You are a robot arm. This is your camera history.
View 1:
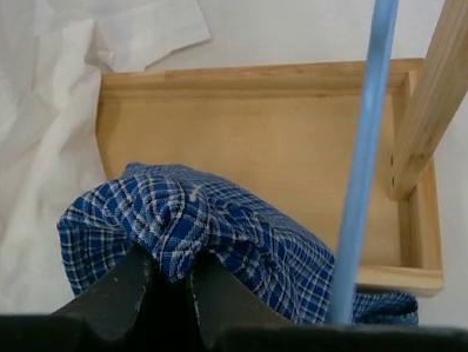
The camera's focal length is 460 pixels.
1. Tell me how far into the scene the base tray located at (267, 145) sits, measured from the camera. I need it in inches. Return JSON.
{"result_in": 21.2}
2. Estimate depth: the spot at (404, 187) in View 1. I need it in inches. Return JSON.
{"result_in": 18.0}
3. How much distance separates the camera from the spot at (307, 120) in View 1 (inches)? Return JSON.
{"result_in": 21.4}
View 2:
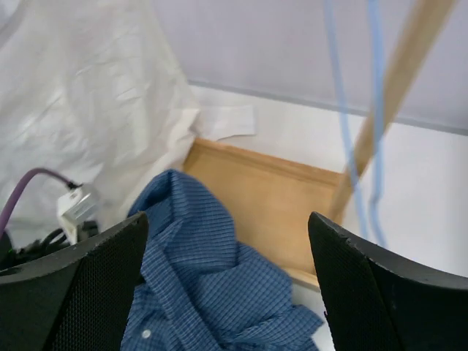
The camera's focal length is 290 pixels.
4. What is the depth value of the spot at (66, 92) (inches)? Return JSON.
{"result_in": 16.6}
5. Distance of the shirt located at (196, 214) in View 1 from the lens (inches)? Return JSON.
{"result_in": 4.4}
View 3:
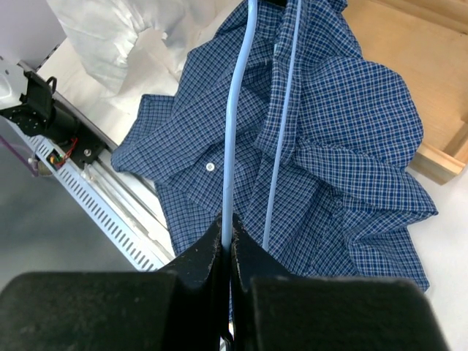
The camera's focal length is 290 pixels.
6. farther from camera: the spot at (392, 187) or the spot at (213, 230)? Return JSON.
{"result": "spot at (392, 187)"}
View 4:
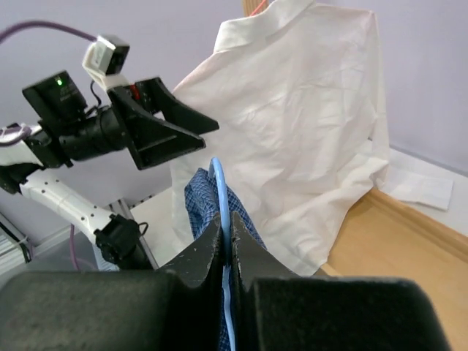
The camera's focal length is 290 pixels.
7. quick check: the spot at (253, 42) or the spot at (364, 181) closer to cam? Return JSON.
{"result": "spot at (253, 42)"}
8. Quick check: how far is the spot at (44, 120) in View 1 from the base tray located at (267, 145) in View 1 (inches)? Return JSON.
{"result_in": 10.2}
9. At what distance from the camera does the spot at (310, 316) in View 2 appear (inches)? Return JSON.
{"result_in": 17.9}
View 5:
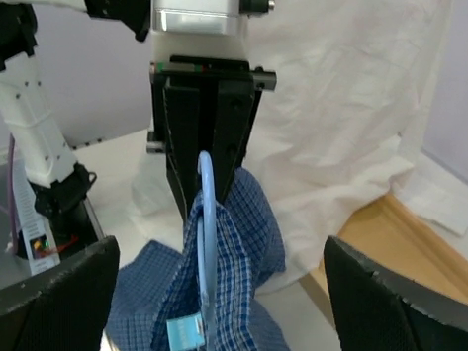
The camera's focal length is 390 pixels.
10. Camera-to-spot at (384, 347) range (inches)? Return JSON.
{"result_in": 3.7}
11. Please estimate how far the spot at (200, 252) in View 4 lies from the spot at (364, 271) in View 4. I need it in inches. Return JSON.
{"result_in": 21.7}
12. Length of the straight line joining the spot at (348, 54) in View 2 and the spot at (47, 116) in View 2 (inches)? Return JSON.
{"result_in": 23.9}
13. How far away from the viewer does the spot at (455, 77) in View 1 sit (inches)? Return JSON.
{"result_in": 11.4}
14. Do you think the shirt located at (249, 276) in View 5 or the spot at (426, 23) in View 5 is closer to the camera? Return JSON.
{"result": "shirt located at (249, 276) in View 5"}
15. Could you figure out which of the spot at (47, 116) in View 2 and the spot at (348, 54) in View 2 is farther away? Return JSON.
{"result": "spot at (348, 54) in View 2"}
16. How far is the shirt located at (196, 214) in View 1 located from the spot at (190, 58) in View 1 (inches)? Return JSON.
{"result_in": 20.9}
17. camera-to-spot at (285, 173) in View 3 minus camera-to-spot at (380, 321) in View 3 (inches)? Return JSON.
{"result_in": 14.7}
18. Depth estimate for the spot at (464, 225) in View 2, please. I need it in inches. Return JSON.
{"result_in": 22.3}
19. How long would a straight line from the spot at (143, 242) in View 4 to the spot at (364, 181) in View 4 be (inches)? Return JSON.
{"result_in": 22.2}
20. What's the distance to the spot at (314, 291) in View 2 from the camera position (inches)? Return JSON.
{"result_in": 21.1}
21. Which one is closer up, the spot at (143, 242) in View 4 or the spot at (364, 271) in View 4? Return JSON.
{"result": "spot at (364, 271) in View 4"}
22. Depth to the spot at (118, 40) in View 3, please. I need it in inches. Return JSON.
{"result_in": 16.7}
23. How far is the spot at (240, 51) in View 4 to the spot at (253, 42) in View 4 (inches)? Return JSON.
{"result_in": 0.9}
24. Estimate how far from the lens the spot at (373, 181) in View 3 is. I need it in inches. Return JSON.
{"result_in": 12.7}
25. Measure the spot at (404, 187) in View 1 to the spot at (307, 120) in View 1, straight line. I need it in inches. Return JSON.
{"result_in": 5.4}
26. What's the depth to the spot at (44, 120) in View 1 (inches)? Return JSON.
{"result_in": 20.0}
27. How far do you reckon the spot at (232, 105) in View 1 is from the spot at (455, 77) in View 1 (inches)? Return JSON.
{"result_in": 12.2}
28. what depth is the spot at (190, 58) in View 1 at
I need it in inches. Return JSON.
{"result_in": 24.1}
